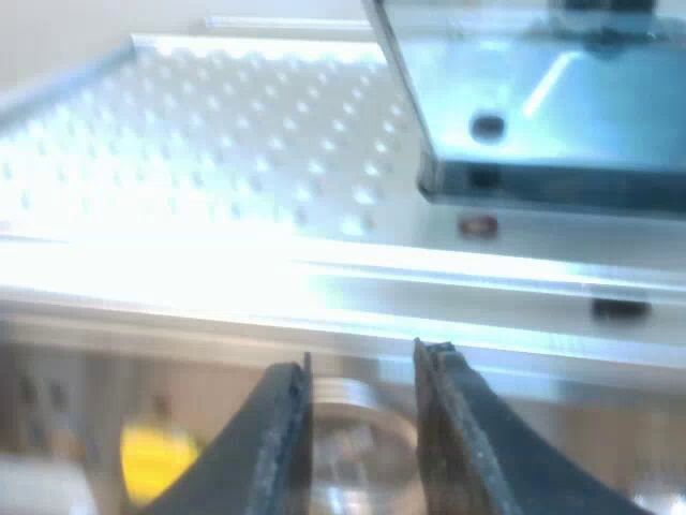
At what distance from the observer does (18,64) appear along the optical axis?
778 mm

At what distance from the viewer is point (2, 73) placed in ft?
2.578

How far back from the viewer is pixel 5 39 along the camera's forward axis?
76.7cm

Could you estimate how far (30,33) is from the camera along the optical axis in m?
0.759

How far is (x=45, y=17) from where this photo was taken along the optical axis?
2.453 ft

